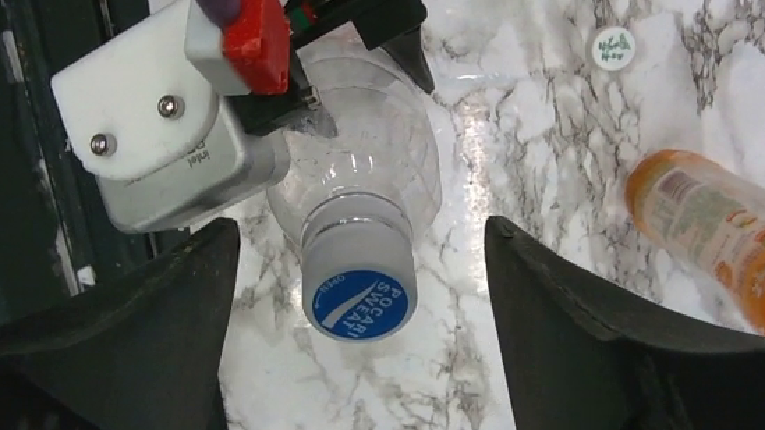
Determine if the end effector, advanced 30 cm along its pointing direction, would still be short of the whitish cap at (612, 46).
no
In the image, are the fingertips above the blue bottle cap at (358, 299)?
Yes.
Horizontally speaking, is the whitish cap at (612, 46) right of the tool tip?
yes
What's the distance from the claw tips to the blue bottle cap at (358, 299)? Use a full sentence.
Distance from the claw tips to the blue bottle cap at (358, 299) is estimated at 2.0 cm.
